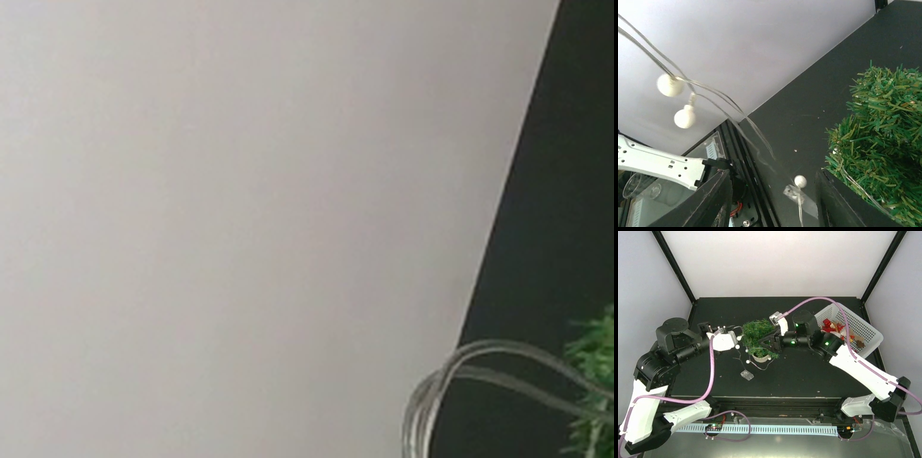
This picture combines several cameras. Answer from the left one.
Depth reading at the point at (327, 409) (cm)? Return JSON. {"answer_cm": 76.9}
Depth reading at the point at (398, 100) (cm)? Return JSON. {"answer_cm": 81.4}
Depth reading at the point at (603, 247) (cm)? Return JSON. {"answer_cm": 72.1}
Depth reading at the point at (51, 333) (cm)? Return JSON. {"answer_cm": 66.6}
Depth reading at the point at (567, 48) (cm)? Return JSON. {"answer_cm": 86.4}
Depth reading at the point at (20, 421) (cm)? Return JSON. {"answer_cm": 65.5}
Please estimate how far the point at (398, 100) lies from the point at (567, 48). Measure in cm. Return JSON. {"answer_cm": 18.4}
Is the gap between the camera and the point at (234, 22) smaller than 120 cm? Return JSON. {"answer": true}
